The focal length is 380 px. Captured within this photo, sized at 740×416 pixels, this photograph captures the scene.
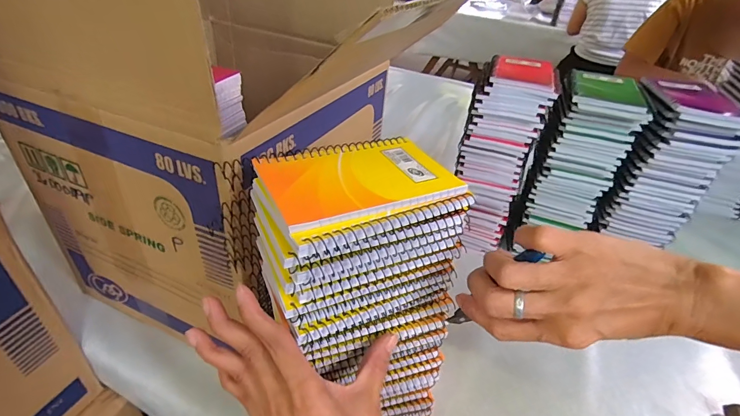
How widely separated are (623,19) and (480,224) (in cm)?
194.6

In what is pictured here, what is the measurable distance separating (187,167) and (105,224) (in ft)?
0.54

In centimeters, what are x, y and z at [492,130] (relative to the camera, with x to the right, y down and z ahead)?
(17.2, -10.8, 53.7)

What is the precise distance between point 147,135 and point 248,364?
179 millimetres

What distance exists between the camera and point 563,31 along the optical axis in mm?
2280

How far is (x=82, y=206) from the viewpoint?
0.38 m

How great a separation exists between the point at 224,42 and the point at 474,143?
15.84 inches

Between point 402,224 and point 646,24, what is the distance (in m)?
1.44

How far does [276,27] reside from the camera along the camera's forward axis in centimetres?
53.4

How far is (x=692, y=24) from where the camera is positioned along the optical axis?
125.5cm

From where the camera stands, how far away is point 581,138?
50.4 centimetres

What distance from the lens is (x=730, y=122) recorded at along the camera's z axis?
44.6 centimetres

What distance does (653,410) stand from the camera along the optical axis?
1.459 ft

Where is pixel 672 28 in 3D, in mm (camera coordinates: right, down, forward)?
(947, -560, 1199)

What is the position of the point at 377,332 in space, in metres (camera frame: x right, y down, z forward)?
(0.006, 0.095, 0.294)

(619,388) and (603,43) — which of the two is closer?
(619,388)

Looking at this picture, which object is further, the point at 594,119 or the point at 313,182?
the point at 594,119

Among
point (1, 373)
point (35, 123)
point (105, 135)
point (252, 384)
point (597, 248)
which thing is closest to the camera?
point (597, 248)

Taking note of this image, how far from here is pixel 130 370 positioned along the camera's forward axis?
42.5 centimetres

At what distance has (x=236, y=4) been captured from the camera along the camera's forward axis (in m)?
0.53

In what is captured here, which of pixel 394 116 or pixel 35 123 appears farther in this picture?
pixel 394 116

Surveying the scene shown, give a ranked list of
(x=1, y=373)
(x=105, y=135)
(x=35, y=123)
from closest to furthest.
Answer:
(x=105, y=135) < (x=35, y=123) < (x=1, y=373)

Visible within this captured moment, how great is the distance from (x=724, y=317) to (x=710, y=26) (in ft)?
4.80
